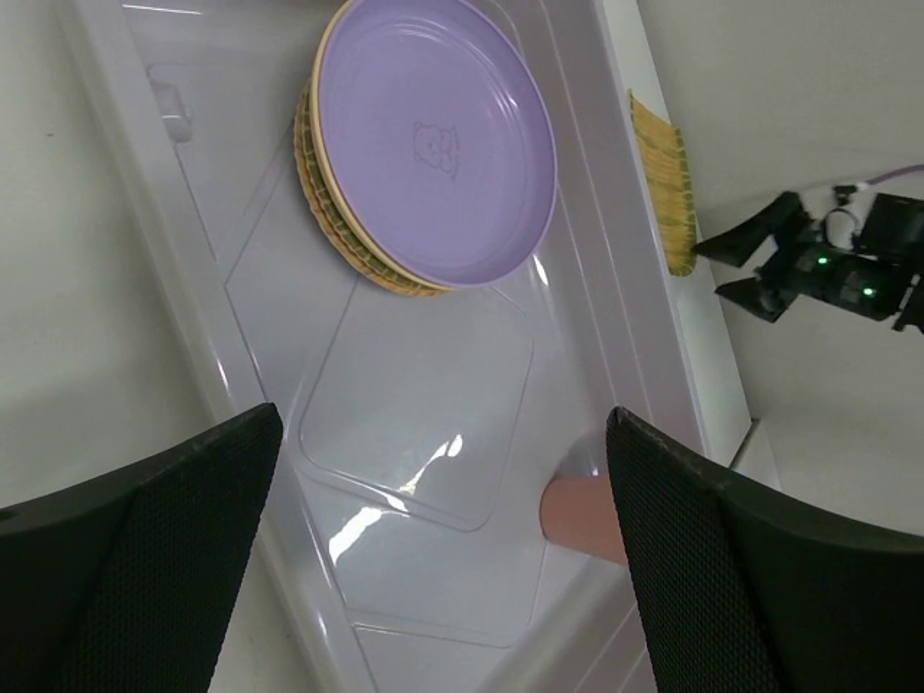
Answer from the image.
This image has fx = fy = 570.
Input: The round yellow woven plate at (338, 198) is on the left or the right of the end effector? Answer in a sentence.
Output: Relative to my fingers, the round yellow woven plate at (338, 198) is on my left.
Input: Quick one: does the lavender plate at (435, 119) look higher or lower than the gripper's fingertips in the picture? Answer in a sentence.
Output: In the picture, the lavender plate at (435, 119) appears higher than the gripper's fingertips.
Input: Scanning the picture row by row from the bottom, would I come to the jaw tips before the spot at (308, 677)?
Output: No.
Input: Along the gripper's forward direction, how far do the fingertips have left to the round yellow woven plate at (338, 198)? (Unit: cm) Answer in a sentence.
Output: The forward offset of the round yellow woven plate at (338, 198) from the gripper's fingertips along the approach axis is 18.9 cm.
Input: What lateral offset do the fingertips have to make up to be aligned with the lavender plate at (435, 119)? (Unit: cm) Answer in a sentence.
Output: The horizontal offset in the image from the tool tip to the lavender plate at (435, 119) is 1.5 cm left.
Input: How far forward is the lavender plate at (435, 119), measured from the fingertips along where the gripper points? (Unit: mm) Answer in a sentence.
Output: Only counting the approach direction, the lavender plate at (435, 119) is forward of the fingertip plane by 289 mm.
